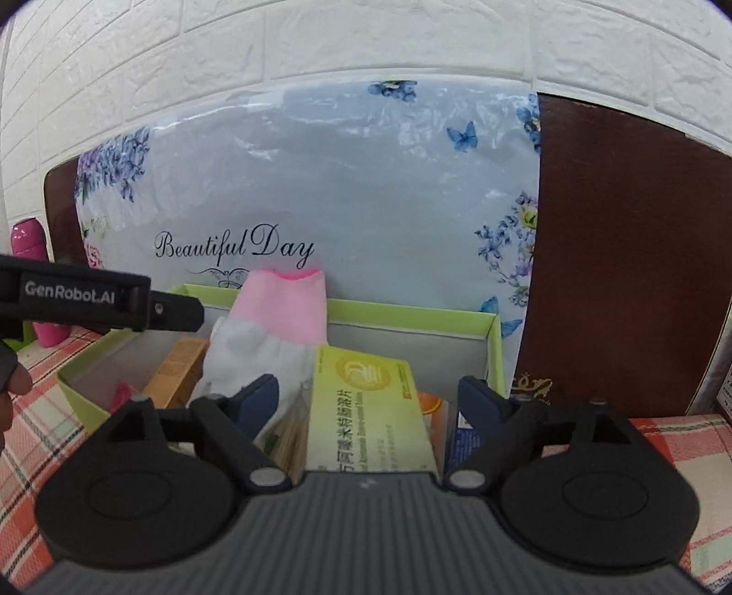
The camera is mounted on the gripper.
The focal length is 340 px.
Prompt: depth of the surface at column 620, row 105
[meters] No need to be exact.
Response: 0.16 m from the camera.

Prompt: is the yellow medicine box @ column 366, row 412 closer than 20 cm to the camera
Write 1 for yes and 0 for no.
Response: 1

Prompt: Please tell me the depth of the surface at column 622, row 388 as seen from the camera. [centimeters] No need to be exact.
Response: That's 22 cm.

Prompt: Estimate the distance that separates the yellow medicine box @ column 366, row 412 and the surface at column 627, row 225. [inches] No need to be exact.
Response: 8 in

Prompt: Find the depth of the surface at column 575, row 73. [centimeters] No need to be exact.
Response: Looks like 17 cm.

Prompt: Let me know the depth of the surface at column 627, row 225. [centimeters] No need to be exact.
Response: 18 cm or so.

